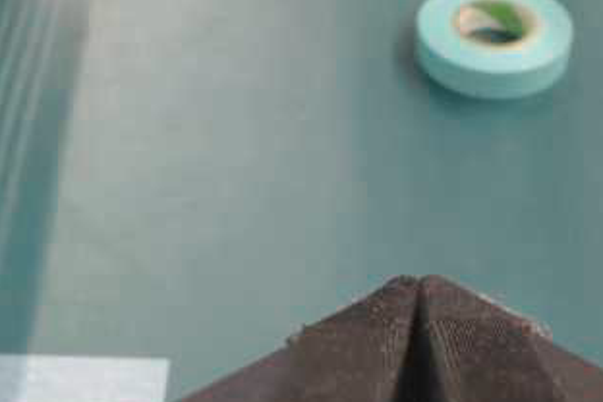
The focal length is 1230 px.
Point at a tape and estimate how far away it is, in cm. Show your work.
Pixel: (495, 41)
Endpoints: (418, 38), (571, 38)
Apparent size = 571 - 418 = 153 px
Actual size: about 5.2 cm
Distance = focal length * actual size / apparent size = 1230 * 5.2 / 153 = 41.8 cm
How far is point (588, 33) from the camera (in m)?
0.435
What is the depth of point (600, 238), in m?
0.367
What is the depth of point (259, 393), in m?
0.104
